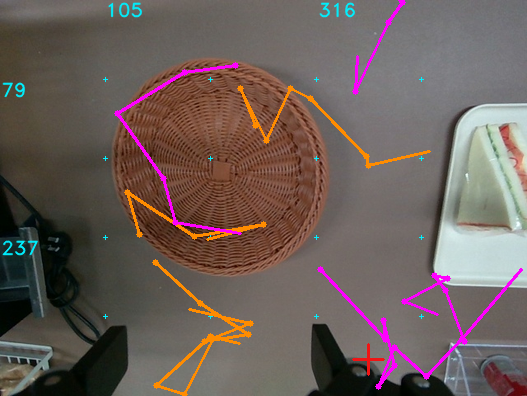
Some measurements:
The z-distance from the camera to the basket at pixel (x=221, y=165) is 45.9 cm.
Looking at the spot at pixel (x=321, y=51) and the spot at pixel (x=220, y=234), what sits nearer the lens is the spot at pixel (x=321, y=51).
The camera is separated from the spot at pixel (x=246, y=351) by 57.9 cm.
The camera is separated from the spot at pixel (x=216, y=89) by 42.6 cm.
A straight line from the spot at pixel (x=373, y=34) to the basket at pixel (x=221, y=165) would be 26.3 cm long.
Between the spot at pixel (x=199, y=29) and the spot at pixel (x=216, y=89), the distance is 8.3 cm.
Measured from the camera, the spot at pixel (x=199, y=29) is 42.4 cm away.
